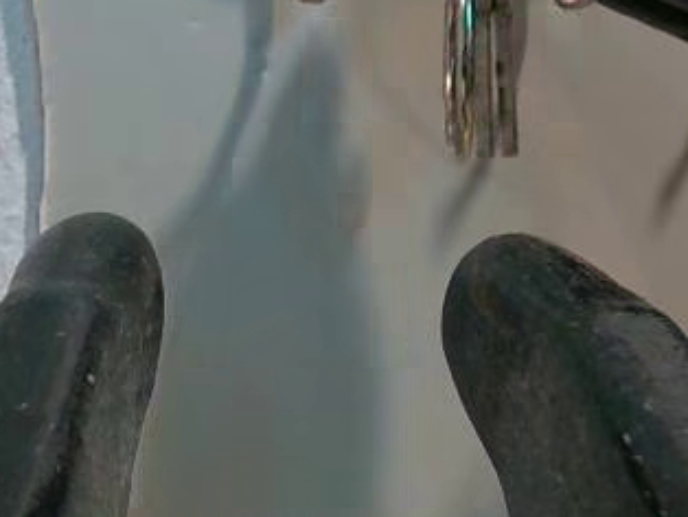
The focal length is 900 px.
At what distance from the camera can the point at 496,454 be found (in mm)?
98

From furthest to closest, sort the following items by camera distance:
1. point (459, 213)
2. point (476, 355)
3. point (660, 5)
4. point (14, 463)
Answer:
point (459, 213) > point (660, 5) > point (476, 355) > point (14, 463)

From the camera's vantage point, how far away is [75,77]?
156 millimetres

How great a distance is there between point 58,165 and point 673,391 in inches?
4.74

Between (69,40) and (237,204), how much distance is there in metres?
0.045

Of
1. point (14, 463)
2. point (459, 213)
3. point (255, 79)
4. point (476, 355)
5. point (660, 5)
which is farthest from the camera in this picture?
point (459, 213)

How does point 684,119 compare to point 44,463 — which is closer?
point 44,463

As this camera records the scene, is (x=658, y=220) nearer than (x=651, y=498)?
No

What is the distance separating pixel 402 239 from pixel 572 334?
0.390 ft

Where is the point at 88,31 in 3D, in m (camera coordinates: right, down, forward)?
(-0.046, -0.041, 0.155)

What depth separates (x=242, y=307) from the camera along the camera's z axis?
181 millimetres

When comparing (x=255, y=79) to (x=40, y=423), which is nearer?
(x=40, y=423)

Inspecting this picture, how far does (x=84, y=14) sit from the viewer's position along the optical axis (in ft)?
0.506

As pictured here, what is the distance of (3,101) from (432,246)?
3.80 inches

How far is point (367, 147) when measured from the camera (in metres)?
0.187

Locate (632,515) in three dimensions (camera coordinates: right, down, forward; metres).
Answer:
(0.020, 0.018, 0.066)

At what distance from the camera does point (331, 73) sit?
0.179 meters

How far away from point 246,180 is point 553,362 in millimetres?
106

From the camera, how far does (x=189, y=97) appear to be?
0.167 meters

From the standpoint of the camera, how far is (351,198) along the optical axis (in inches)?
7.41

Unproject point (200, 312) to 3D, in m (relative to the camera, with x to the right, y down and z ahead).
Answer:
(-0.029, 0.011, 0.177)

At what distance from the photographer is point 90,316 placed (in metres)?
0.074

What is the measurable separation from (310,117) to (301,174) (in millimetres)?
12
